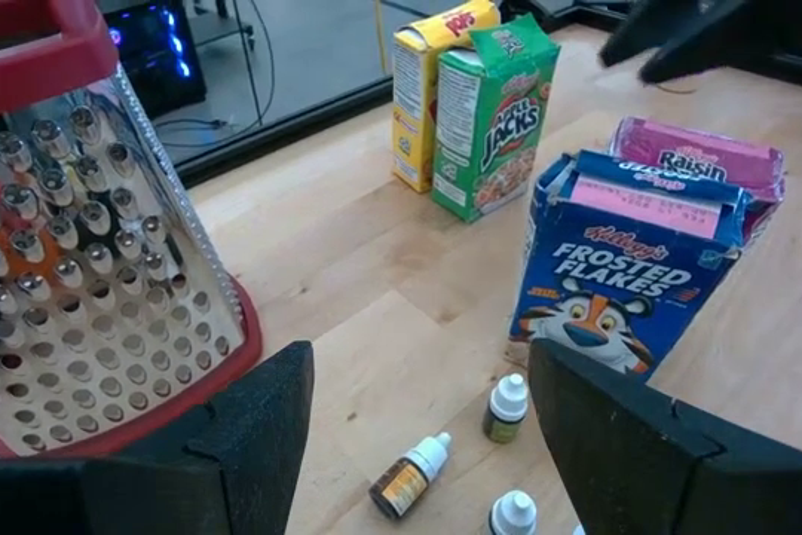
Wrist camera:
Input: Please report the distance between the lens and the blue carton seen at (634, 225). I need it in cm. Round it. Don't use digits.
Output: Nineteen centimetres
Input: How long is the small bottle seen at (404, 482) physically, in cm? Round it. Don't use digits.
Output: Five centimetres
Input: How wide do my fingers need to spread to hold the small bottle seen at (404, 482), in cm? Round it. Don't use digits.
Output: Two centimetres
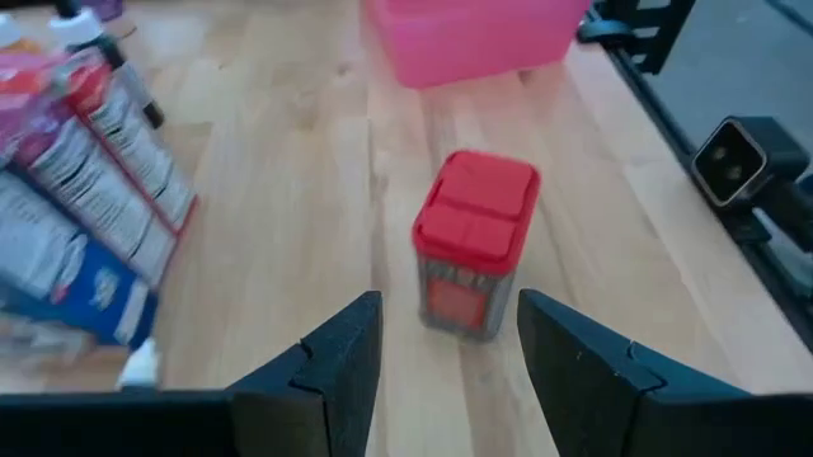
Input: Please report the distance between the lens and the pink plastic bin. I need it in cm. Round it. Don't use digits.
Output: Thirty-four centimetres
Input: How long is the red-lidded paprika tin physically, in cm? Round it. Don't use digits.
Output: Nine centimetres
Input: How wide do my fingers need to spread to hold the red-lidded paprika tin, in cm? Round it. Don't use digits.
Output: Four centimetres
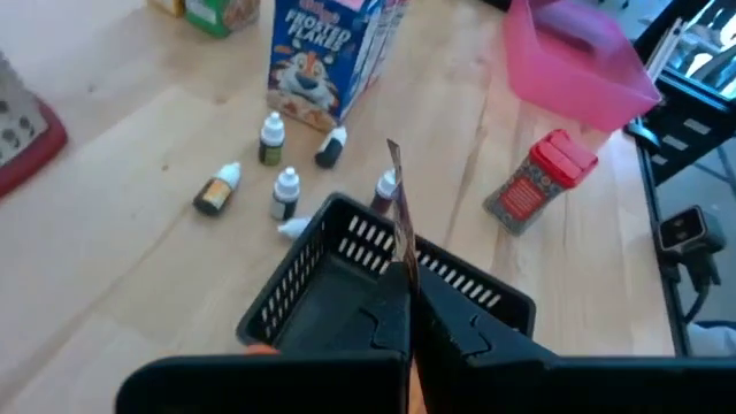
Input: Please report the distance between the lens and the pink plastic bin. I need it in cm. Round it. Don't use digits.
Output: Sixty-four centimetres
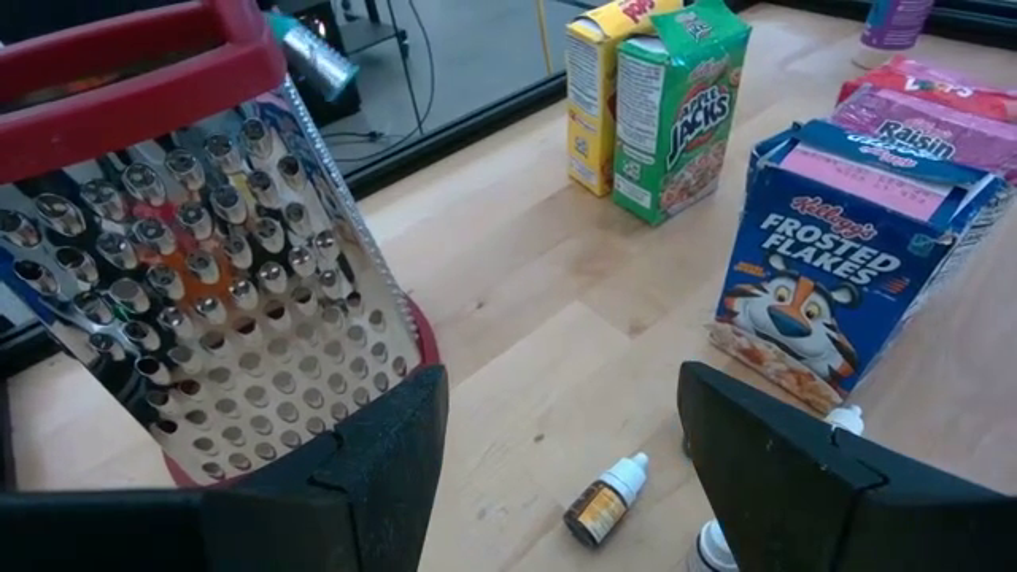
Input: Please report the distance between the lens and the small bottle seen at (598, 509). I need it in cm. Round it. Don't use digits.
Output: Twenty-two centimetres
